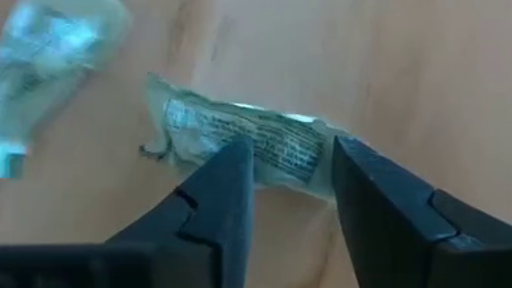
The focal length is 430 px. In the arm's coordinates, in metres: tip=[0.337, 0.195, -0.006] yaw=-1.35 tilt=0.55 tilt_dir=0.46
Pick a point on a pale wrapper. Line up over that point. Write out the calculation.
Pale wrapper: at (239, 128)
Spot straight below the gripper: (303, 159)
Gap right in the picture ≈ -0.014 m
Gap up in the picture ≈ 0.007 m
Picture right, in the arm's axes = (cos(yaw), sin(yaw)) = (cos(-1.35), sin(-1.35)) = (0.219, -0.976)
Picture up, in the arm's axes = (-sin(yaw), cos(yaw)) = (0.976, 0.219)
Move = gap right × picture right + gap up × picture up = -0.014 × (0.219, -0.976) + 0.007 × (0.976, 0.219) = (0.004, 0.015) m
Goal = tip + move = (0.337, 0.195) + (0.004, 0.015) = (0.341, 0.210) m
Distance to move = √(0.004² + 0.015²) = 0.016 m
Lined up before the move (within 0.02 m)? 0.016 < 0.02, so yes
